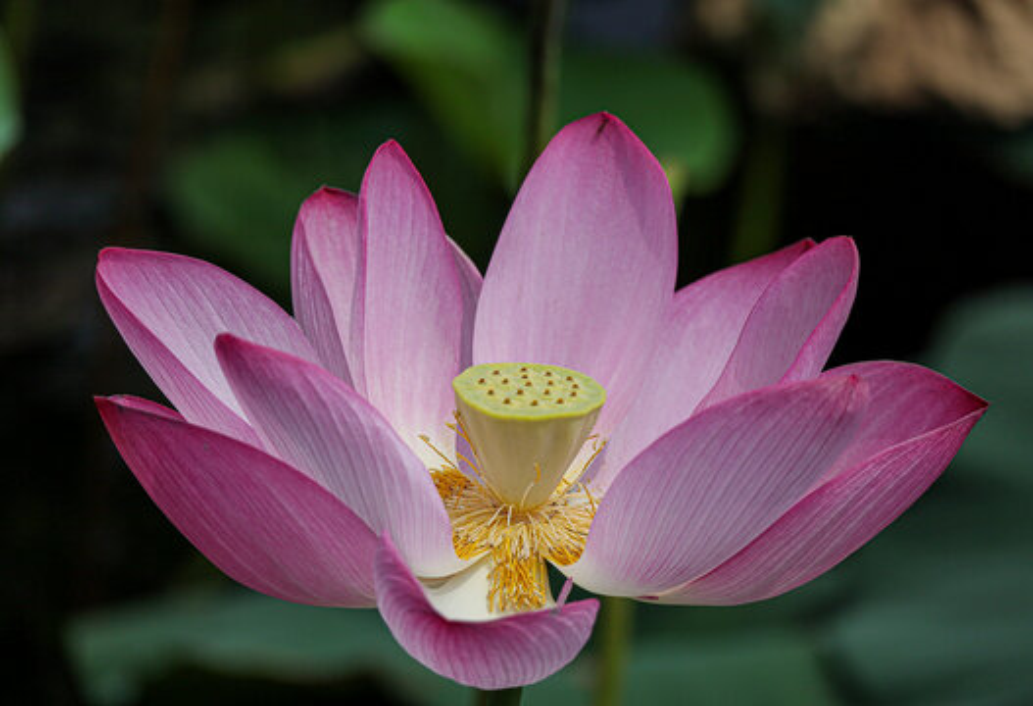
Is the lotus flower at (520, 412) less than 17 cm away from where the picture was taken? No
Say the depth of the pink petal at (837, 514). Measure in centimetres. 36.5 cm
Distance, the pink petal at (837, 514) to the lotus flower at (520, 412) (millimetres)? 80 mm
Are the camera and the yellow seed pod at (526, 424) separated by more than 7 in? Yes
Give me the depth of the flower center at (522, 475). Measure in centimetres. 43.1 cm
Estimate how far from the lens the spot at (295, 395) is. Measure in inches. 14.2 in
